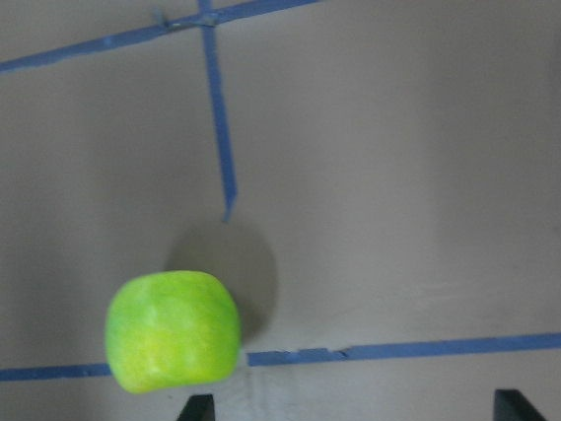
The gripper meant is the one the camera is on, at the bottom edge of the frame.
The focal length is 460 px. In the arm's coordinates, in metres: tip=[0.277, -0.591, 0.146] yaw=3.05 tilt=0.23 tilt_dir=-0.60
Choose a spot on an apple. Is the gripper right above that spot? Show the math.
Apple: pixel (172, 325)
Spot straight below the gripper: (381, 321)
Offset right in the image ≈ -0.115 m
Offset up in the image ≈ 0.008 m
Image right, in the arm's axes = (cos(yaw), sin(yaw)) = (cos(3.05), sin(3.05)) = (-0.996, 0.091)
Image up, in the arm's axes = (-sin(yaw), cos(yaw)) = (-0.091, -0.996)
Move = offset right × image right + offset up × image up = -0.115 × (-0.996, 0.091) + 0.008 × (-0.091, -0.996) = (0.114, -0.018) m
Goal = tip + move = (0.277, -0.591) + (0.114, -0.018) = (0.391, -0.609) m
Length of the move = √(0.114² + (-0.018)²) = 0.115 m
Lined up (within 0.02 m)? 0.115 ≥ 0.02, so no
